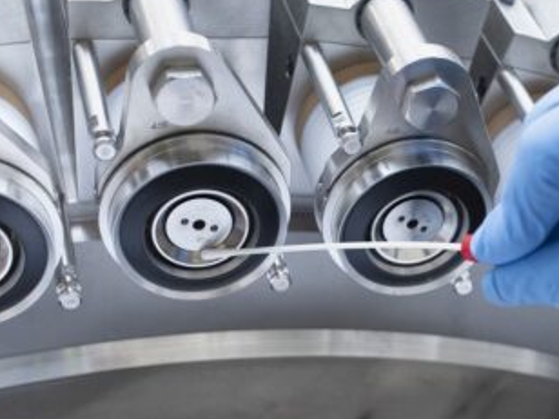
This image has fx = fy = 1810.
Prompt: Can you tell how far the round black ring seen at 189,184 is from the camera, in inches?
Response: I'd estimate 26.8 in.

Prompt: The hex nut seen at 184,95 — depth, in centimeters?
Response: That's 65.9 cm.

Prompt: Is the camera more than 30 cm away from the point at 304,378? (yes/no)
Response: yes

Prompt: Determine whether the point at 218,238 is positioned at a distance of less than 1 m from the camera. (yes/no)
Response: yes

